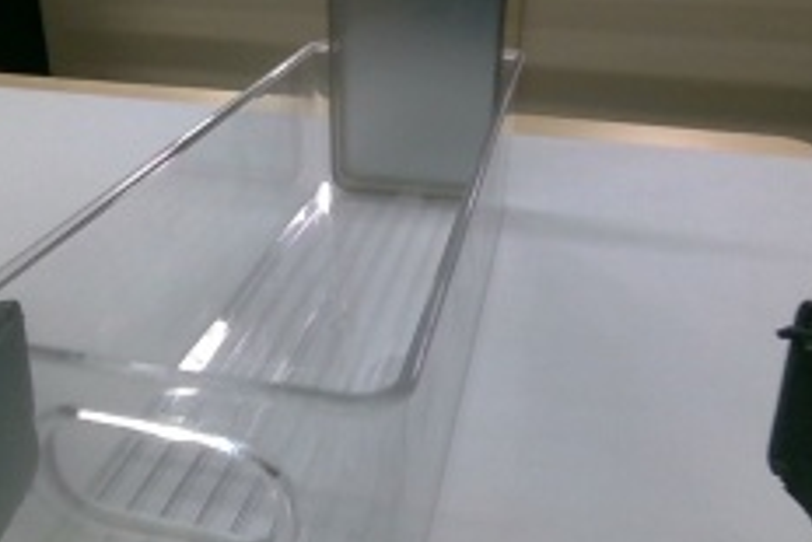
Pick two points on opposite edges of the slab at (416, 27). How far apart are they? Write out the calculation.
Physical span ≈ 7.8 cm
Edges: (330, 27), (505, 27)
Span in pixels = 505 − 330 = 175 px
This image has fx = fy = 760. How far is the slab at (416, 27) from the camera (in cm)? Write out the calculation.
Depth = focal length × physical span / span in pixels = 760 × 7.8 / 175 = 33.9 cm
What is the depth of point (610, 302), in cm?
28.7
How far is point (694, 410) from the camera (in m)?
0.232
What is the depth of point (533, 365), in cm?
25.5
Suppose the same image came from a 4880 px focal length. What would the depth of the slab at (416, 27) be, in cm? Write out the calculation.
Depth = focal length × physical span / span in pixels = 4880 × 7.8 / 175 = 217.5 cm
